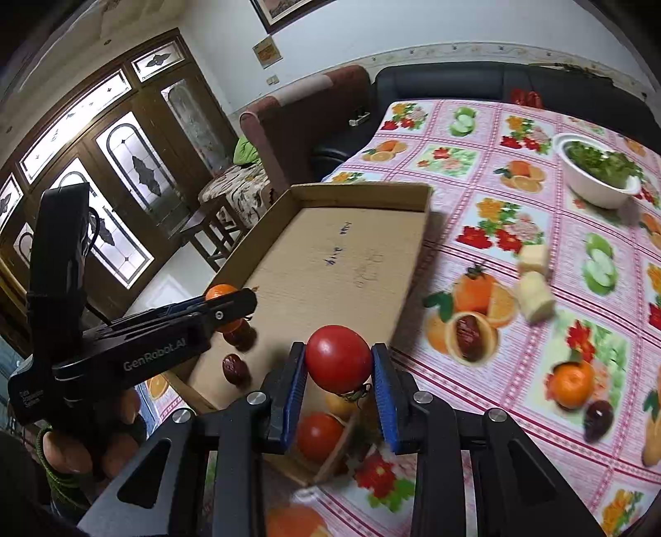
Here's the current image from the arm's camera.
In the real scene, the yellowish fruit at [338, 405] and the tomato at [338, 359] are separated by 7.5 centimetres, point to point.
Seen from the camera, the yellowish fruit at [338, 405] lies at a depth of 15.7 centimetres.
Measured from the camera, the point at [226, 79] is 204.8 centimetres away.
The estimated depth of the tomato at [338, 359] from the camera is 10.2 centimetres.
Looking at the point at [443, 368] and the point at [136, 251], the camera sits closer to the point at [443, 368].
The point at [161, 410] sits 21.7 centimetres from the camera.
